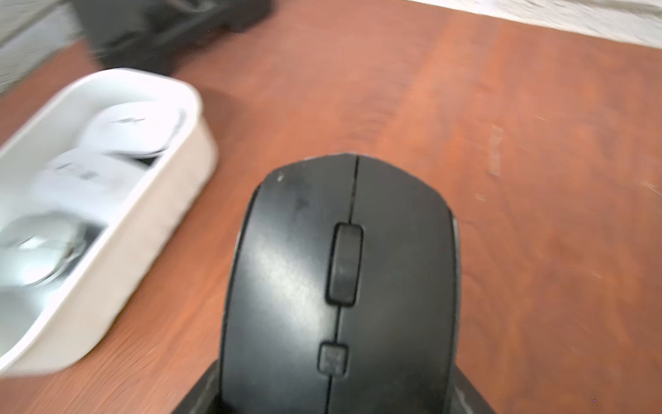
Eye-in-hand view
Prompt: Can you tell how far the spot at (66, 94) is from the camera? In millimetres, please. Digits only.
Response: 289

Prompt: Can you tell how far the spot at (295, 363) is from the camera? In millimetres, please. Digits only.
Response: 68

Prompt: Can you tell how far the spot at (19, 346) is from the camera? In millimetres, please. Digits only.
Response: 187

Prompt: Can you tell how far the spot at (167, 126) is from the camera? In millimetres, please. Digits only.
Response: 285

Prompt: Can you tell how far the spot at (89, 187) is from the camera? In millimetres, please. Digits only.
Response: 253

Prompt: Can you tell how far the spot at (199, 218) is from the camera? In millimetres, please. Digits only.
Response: 277

